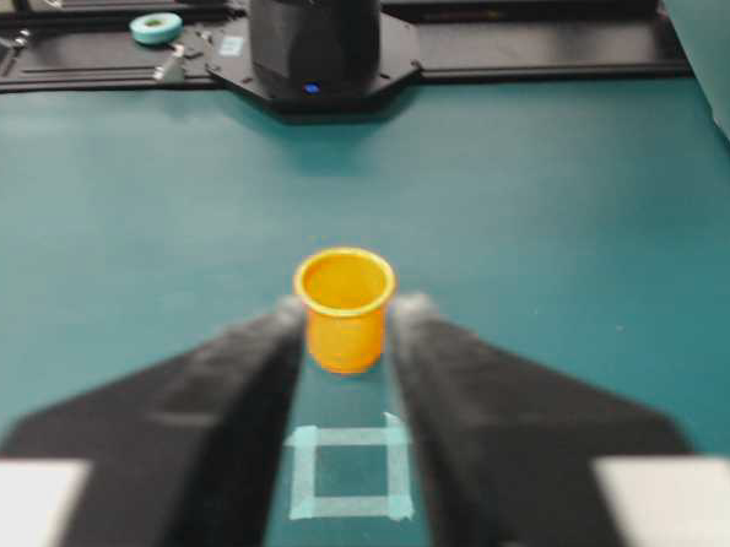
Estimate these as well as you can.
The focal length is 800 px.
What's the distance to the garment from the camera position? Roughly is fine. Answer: Not in view.
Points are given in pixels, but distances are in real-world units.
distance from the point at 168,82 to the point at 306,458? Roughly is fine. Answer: ~45 cm.
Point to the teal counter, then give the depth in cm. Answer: 582,226, 61 cm
